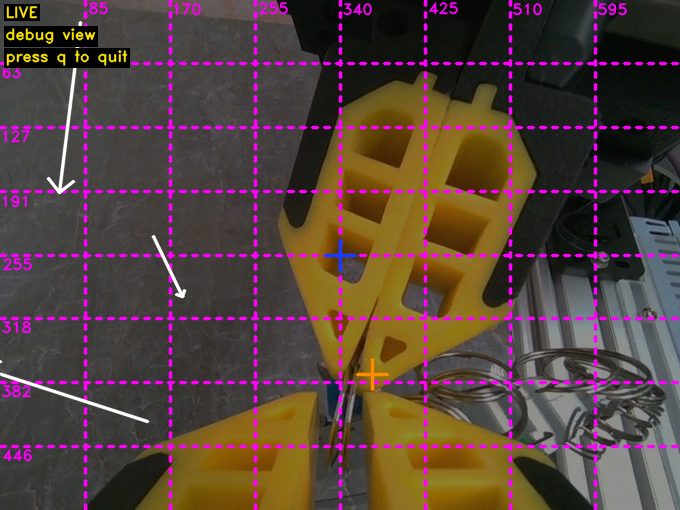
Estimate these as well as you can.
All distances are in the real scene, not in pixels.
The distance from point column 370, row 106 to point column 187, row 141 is 37.8 centimeters.
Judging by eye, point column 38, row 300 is 30.9 centimeters from the camera.
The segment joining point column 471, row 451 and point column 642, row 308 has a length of 32.3 centimeters.
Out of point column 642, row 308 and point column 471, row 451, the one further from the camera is point column 642, row 308.
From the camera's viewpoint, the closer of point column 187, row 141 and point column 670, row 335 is point column 670, row 335.
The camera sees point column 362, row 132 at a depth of 8.4 centimeters.
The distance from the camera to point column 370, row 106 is 8.1 centimeters.
